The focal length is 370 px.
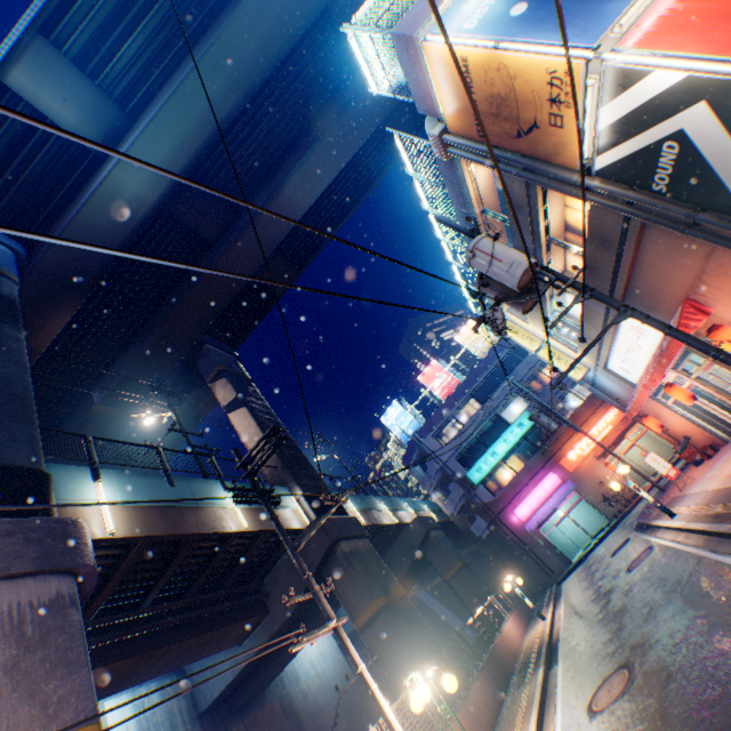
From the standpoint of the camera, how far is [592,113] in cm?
743

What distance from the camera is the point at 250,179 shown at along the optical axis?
22.6 metres

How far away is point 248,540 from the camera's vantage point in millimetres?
14961

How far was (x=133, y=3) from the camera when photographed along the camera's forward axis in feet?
51.5

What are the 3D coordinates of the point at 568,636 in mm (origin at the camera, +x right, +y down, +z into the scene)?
(7267, 9724, 13102)

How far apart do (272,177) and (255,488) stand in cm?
1975

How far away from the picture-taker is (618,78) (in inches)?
256

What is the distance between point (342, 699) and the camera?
22109mm

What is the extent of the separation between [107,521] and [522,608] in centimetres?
2371

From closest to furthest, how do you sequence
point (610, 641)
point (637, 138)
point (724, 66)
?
point (724, 66)
point (637, 138)
point (610, 641)

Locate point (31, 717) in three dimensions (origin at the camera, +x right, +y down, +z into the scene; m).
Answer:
(-5.10, 5.37, 5.57)

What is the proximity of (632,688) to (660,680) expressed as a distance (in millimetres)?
845

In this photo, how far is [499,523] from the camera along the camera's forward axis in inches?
1180

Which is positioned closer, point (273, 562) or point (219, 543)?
point (219, 543)

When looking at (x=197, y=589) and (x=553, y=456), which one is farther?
(x=553, y=456)

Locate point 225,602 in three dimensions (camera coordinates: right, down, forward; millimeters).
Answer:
(-5611, 9504, 14656)

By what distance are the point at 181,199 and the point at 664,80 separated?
21.6 meters

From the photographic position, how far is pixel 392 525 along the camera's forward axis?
87.7 feet

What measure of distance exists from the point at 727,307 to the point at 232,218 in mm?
23518

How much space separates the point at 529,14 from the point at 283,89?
17567 millimetres

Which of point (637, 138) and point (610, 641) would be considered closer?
point (637, 138)

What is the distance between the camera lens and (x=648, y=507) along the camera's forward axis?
61.0ft

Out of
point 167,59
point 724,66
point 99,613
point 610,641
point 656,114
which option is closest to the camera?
point 724,66
